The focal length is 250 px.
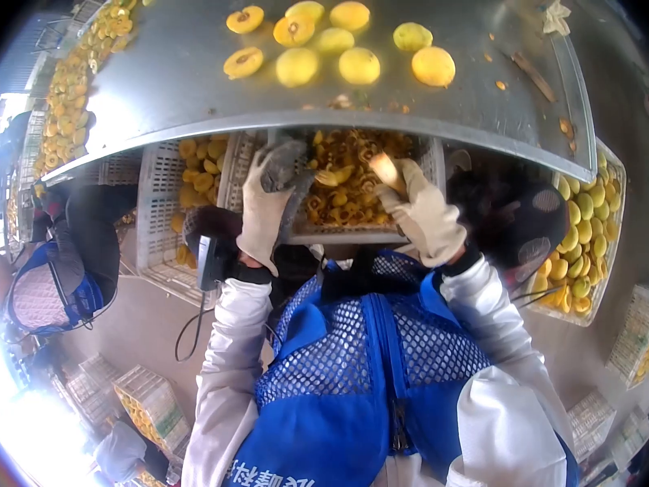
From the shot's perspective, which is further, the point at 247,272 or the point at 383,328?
the point at 247,272

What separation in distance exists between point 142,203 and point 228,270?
0.599 m

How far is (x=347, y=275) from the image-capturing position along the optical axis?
34.0cm

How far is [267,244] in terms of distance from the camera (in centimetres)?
28.4

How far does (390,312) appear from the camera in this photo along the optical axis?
219 millimetres

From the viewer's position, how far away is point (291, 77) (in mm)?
331

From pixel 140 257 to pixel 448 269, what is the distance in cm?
84.4

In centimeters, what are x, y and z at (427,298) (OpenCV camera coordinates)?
(10.6, 5.7, 23.7)

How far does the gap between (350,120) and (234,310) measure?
0.917ft

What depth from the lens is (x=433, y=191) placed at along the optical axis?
10.40 inches

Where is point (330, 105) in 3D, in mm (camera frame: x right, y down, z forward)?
(9, -208, 334)

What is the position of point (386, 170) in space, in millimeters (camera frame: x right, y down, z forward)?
(71, -85, 274)

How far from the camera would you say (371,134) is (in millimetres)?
687

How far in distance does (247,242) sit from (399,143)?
0.566 m

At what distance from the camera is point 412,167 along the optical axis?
0.269 metres

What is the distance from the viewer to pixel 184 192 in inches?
30.07

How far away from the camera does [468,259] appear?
0.263 m

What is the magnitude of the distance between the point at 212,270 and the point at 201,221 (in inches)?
7.23

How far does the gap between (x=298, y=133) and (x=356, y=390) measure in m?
0.715
